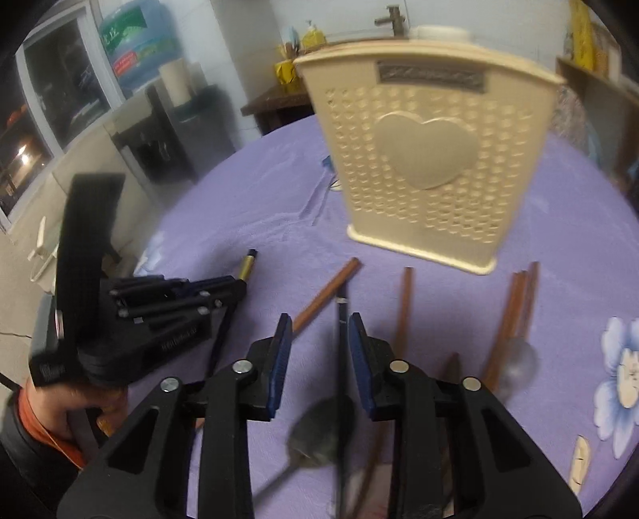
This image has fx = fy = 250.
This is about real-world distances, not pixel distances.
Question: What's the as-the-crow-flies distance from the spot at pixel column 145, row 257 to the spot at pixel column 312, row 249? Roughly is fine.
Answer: About 0.25 m.

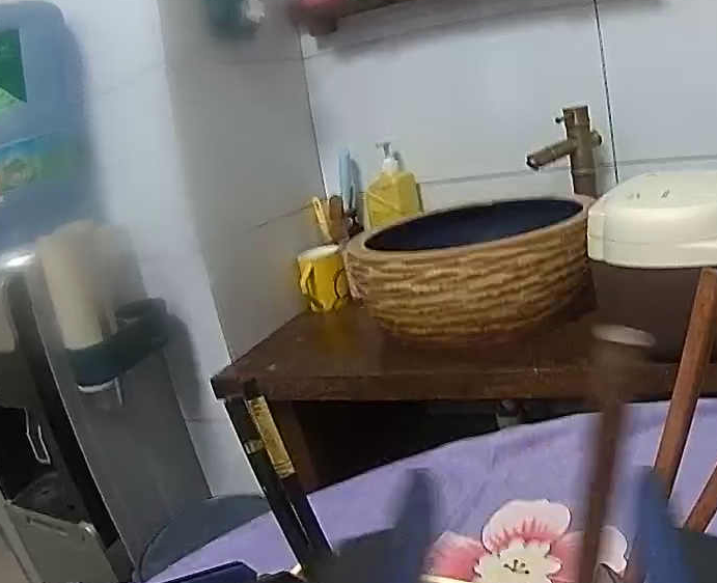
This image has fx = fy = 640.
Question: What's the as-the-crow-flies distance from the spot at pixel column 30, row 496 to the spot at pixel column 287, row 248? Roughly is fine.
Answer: About 0.68 m.

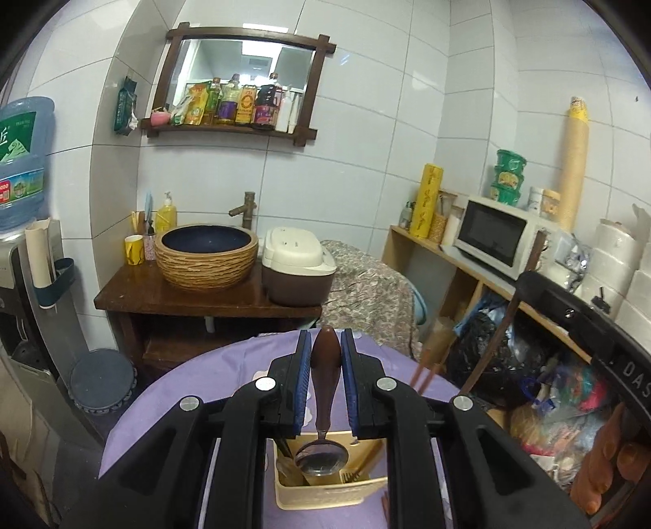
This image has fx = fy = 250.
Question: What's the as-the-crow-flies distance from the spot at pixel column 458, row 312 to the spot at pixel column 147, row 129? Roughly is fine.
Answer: About 1.64 m.

